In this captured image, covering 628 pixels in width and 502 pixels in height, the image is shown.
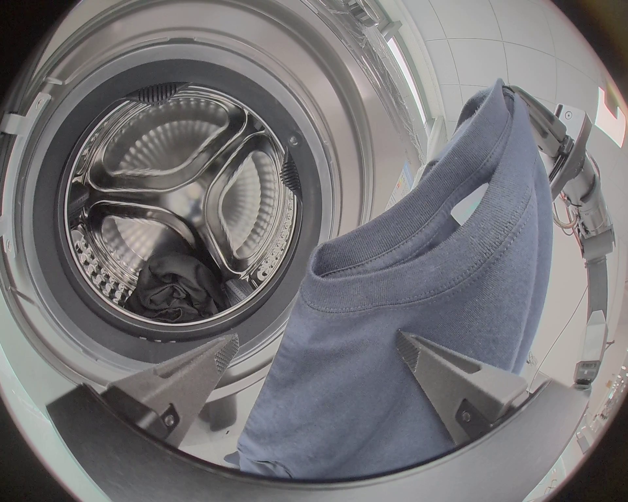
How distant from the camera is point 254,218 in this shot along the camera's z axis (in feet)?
1.496

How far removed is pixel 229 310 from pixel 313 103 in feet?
0.954

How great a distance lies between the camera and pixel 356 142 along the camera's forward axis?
0.178m

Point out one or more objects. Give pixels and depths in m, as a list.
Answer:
- dark garment (170,287): 0.215 m

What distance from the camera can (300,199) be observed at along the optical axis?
0.217 metres

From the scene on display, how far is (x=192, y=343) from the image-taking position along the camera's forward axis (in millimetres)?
183

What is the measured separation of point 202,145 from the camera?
0.289 meters

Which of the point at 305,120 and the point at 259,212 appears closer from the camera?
the point at 305,120

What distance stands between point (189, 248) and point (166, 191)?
0.460 ft

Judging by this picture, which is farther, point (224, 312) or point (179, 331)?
point (224, 312)

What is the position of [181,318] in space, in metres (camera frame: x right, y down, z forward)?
(-0.198, 0.101, 0.204)

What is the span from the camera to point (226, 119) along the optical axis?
0.993 ft

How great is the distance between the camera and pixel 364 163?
0.197 m

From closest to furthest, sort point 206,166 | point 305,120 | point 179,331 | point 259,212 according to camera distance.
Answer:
point 305,120, point 179,331, point 206,166, point 259,212

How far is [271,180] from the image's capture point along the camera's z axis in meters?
0.427

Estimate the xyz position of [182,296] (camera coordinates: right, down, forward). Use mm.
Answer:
(-216, 75, 233)

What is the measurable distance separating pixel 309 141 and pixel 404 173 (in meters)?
0.203

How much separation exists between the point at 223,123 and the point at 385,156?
35.9 cm
